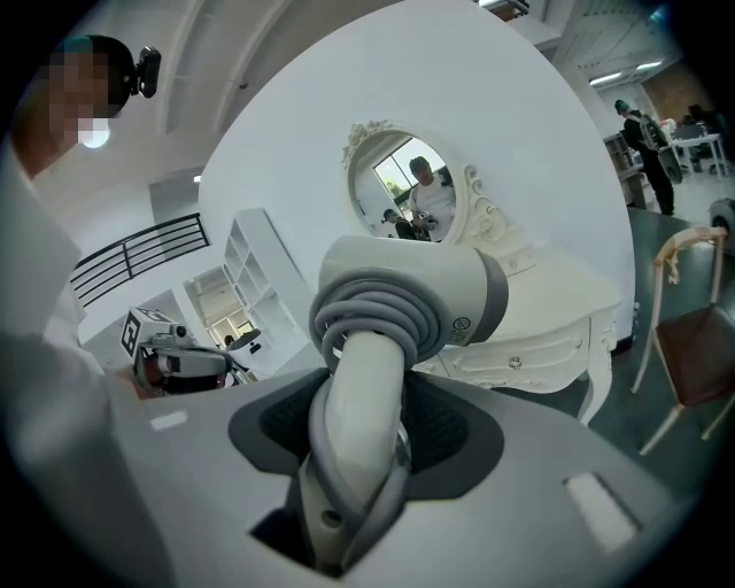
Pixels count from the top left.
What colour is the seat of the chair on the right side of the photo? Reddish brown
Is pixel (252, 248) less than 32 inches from the camera? Return JSON. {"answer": false}
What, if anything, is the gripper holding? The gripper is holding a hair dryer with its cord wrapped around it.
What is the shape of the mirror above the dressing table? The mirror is round.
